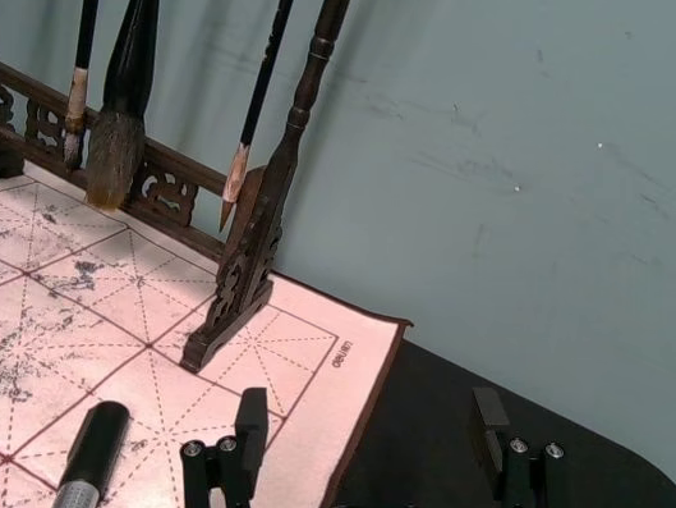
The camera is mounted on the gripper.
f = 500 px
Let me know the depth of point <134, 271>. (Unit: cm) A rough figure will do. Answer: The depth is 38 centimetres.
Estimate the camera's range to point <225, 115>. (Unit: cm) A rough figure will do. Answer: It's 42 centimetres away.
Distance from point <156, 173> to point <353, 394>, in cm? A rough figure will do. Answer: I'd say 20 centimetres.
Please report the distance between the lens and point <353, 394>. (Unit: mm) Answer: Roughly 340 millimetres from the viewpoint.
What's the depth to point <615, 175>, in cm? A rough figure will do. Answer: Its depth is about 34 centimetres.
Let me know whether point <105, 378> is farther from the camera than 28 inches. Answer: No.
